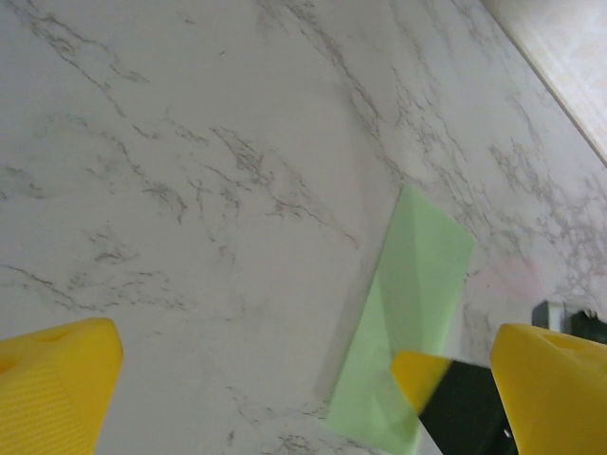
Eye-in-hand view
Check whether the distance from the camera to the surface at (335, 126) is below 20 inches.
yes
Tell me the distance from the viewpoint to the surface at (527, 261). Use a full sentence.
The distance between the lens and the surface at (527, 261) is 16.4 inches.
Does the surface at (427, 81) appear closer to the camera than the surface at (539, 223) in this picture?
yes
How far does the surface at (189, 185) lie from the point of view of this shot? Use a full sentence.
From the lens, the surface at (189, 185) is about 8.3 inches away.
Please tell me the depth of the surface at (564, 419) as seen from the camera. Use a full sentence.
From where the picture was taken, the surface at (564, 419) is about 2.7 inches away.
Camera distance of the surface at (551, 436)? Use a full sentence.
The distance between the lens and the surface at (551, 436) is 2.9 inches.
